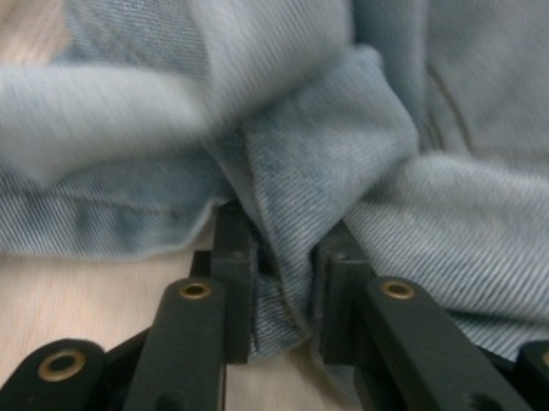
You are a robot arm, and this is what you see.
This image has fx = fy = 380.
Prompt: Work out how far the jeans at [288, 211] is from the camera's viewpoint. No need to be exact.
Response: About 86 mm from the camera.

Prompt: What depth does the camera see the spot at pixel [84, 202] at? No need to be exact.
Response: Close to 102 mm.

Prompt: What's the camera-distance offset of the spot at pixel [443, 84] beyond the spot at pixel [14, 352]? No need to be exact.
Response: 23 mm.

Prompt: Can you tell how far the spot at pixel [401, 246] is from the camera? No need to be exact.
Response: Approximately 94 mm.

Prompt: Taking depth into account, what's the distance between the spot at pixel [368, 241] and the jeans at [288, 211]? No need to be exact.
Response: About 24 mm apart.

